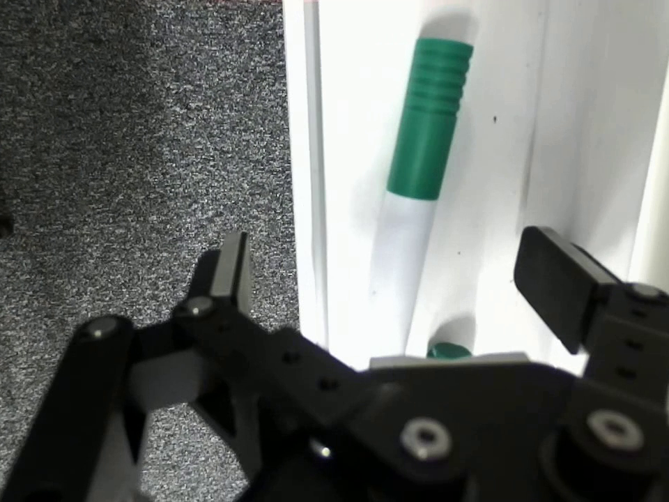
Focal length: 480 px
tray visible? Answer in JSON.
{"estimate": true}
